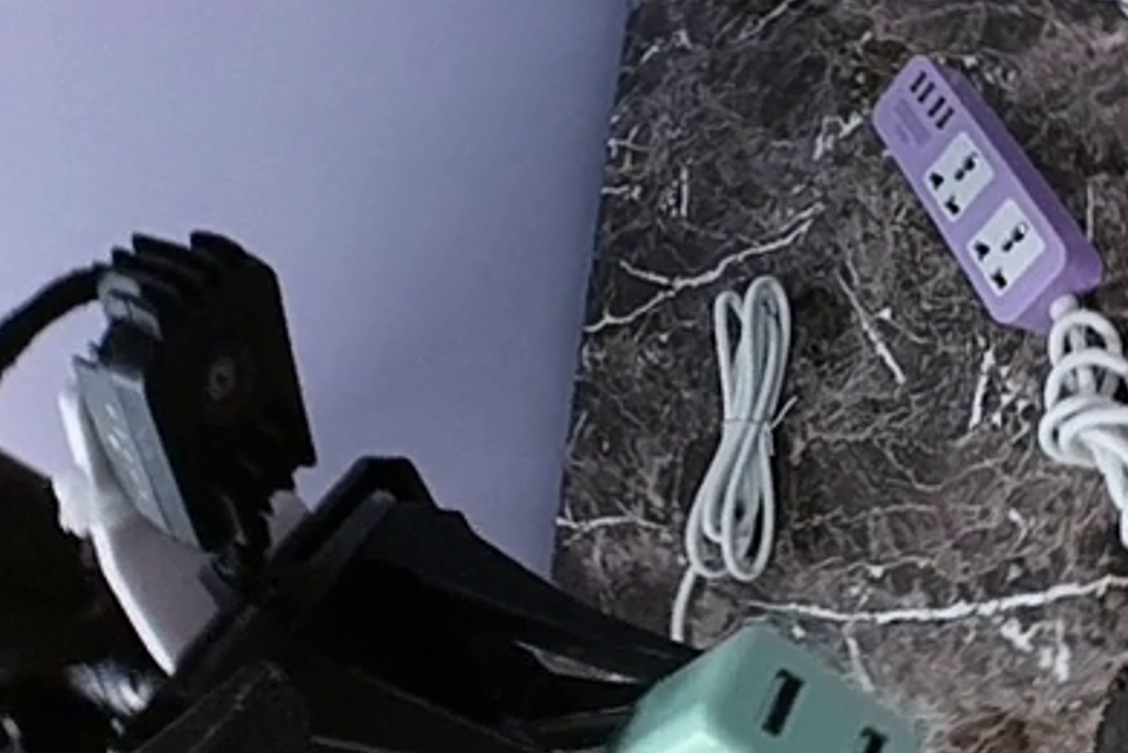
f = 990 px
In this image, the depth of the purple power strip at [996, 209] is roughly 447 mm.
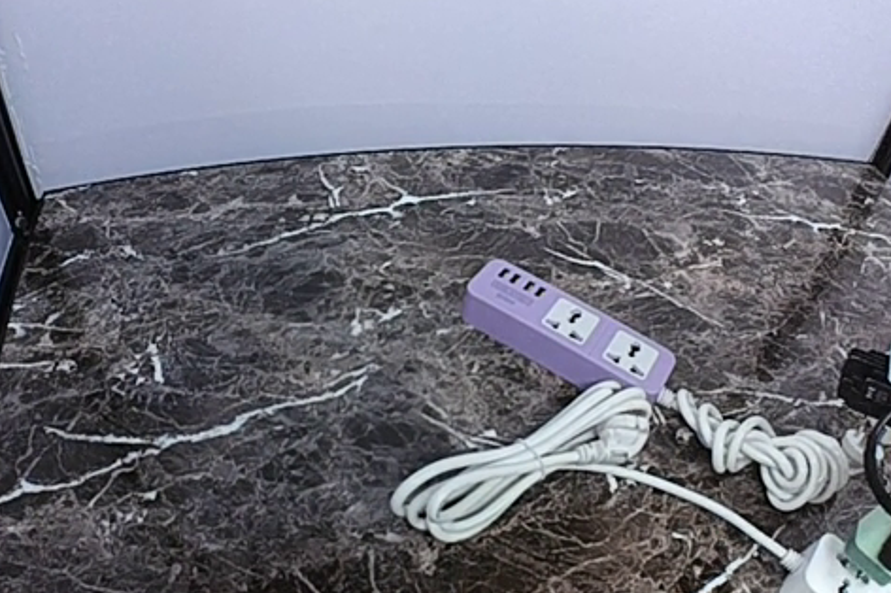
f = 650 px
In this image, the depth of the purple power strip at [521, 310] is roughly 453 mm.
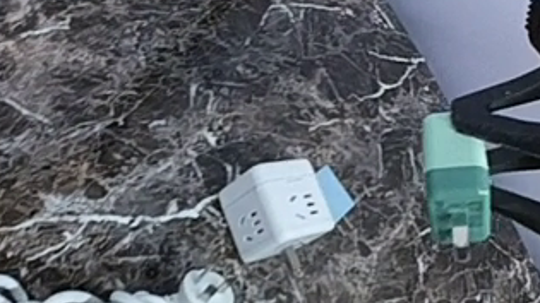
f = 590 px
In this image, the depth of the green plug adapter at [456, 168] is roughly 232 mm.
